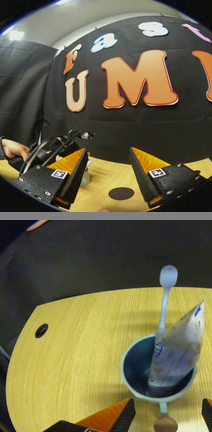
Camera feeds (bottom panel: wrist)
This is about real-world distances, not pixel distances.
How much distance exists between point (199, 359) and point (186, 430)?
0.543 feet

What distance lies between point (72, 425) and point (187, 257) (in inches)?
15.80

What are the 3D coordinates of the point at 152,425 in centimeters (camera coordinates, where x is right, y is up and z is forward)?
(5.7, -19.5, 16.5)

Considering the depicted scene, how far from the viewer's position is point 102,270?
37.2cm

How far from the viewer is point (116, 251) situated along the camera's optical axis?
0.30m

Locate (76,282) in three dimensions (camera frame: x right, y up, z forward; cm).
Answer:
(-11.5, 16.3, 43.5)

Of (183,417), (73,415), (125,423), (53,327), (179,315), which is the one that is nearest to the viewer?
(125,423)

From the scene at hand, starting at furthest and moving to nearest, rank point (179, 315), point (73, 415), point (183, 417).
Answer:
point (179, 315), point (73, 415), point (183, 417)

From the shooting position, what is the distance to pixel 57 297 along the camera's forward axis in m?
0.53

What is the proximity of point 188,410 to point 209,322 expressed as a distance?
24.0 cm

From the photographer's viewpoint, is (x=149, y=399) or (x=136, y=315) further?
(x=136, y=315)

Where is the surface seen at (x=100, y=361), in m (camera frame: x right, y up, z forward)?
(-0.016, -0.086, 0.291)

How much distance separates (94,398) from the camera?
0.24m

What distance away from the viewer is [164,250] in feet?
0.86

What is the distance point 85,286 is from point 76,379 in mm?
326

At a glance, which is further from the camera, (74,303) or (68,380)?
(74,303)

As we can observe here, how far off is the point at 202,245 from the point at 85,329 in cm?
38.2

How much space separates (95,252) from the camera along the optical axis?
0.32 metres

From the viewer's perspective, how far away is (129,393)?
223 mm

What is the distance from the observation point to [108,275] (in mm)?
385

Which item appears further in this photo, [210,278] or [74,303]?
[74,303]

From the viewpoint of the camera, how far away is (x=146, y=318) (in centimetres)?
32.6

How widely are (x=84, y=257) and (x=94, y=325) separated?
21.8 cm
